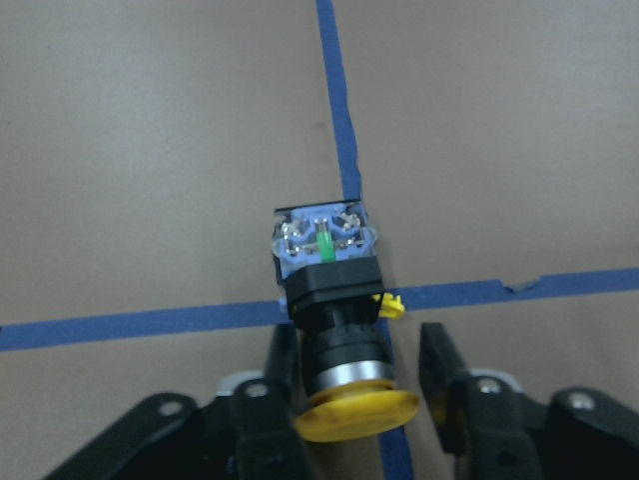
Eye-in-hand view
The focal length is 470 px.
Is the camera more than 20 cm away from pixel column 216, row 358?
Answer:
No.
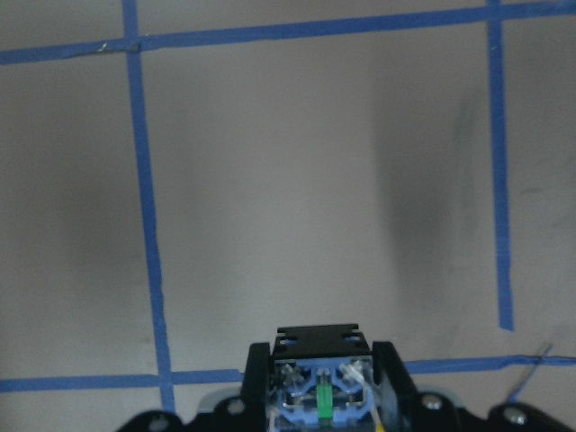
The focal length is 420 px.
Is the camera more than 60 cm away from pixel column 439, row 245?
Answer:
No.
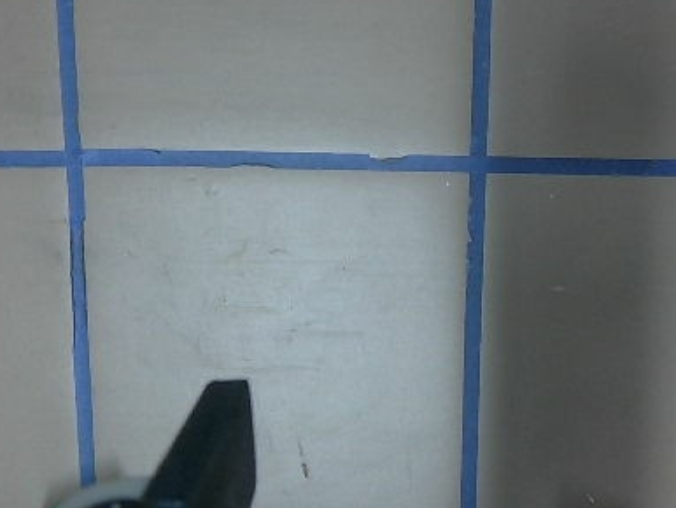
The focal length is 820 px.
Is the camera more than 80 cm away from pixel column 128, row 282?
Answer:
No.
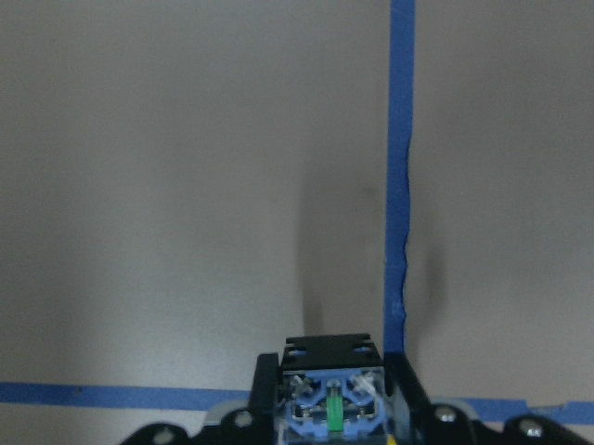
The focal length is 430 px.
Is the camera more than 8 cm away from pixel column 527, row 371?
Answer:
Yes.
